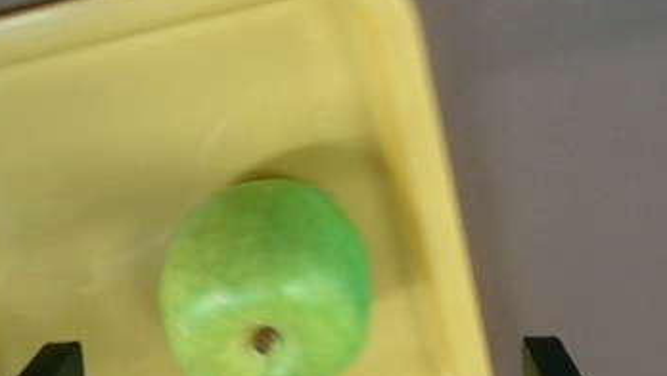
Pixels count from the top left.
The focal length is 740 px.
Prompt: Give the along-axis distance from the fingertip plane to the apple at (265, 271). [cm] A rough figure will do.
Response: Around 9 centimeters forward.

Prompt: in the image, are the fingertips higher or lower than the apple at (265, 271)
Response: The fingertips are lower in the image.

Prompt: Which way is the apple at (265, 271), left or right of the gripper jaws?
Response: Going by the photo, left.

